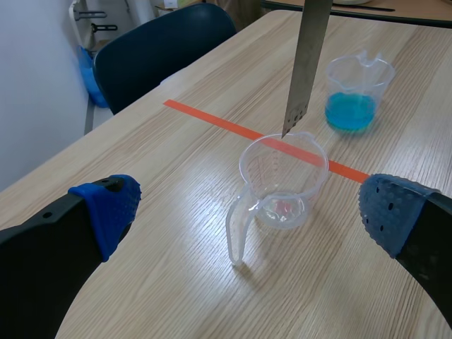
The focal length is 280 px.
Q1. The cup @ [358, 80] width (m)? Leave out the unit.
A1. 0.075

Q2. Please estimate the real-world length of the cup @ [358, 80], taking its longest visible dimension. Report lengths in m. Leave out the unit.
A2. 0.122

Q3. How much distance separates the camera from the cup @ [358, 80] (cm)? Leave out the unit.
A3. 45.3

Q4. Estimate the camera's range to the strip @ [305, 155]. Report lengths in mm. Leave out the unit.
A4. 338

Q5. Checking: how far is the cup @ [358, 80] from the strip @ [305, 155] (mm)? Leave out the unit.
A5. 212

